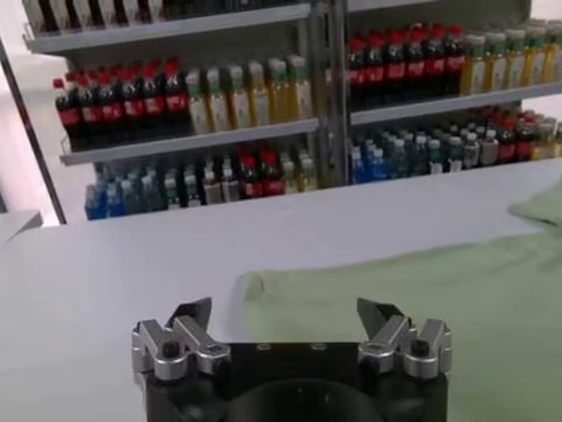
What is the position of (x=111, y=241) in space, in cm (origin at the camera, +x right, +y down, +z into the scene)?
(-21.6, 3.9, 46.8)

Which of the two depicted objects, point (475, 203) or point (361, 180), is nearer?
point (475, 203)

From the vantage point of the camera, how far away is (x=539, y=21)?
1.478 metres

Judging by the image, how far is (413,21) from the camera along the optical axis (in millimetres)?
1547

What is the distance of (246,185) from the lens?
137.6 cm

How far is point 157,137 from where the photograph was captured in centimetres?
126.1

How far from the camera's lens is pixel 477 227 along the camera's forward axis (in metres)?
0.426

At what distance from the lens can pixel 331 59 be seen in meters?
1.147

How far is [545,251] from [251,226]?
30.9 cm

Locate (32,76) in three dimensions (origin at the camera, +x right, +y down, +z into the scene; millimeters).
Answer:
(-1056, -571, 1543)

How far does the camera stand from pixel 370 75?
1296 mm

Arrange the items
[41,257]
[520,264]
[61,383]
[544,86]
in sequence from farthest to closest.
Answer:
[544,86] → [41,257] → [520,264] → [61,383]

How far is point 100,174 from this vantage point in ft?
4.792

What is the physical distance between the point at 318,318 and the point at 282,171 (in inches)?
43.95

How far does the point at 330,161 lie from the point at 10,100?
1.588 meters

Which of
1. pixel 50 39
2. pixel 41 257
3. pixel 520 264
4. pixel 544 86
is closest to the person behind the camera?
pixel 520 264

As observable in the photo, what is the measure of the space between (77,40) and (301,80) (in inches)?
27.98

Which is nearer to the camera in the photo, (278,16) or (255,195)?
(278,16)

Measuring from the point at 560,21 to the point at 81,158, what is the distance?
69.47 inches

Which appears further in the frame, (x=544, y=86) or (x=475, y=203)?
(x=544, y=86)

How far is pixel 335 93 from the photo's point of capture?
1.199 meters

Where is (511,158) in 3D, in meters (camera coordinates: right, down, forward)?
(0.878, -0.198, 1.489)

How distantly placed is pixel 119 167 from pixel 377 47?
1.072 m
